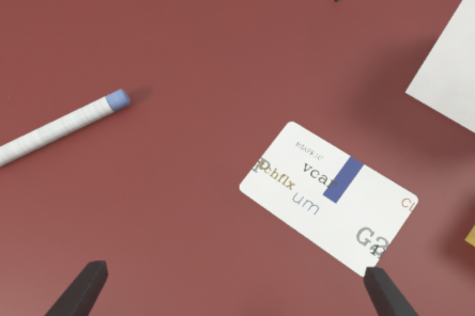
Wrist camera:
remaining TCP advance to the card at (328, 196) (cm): 8.5
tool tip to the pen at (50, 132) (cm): 17.6
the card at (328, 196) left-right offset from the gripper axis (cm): 5.2 to the right
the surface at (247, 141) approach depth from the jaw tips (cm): 11.5
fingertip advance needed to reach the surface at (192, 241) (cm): 7.6
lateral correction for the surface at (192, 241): left
